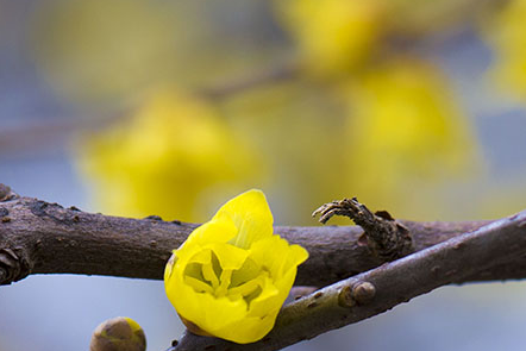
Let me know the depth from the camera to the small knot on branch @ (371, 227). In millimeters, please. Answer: Around 189 millimeters.
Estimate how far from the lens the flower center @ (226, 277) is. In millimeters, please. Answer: Around 189 millimeters.
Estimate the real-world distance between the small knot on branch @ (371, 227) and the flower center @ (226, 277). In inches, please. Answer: Around 0.7 inches.
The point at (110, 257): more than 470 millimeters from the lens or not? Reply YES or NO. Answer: NO.
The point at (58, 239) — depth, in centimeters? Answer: Around 18.9 centimeters.
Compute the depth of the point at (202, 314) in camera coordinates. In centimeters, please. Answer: Around 18.6 centimeters.
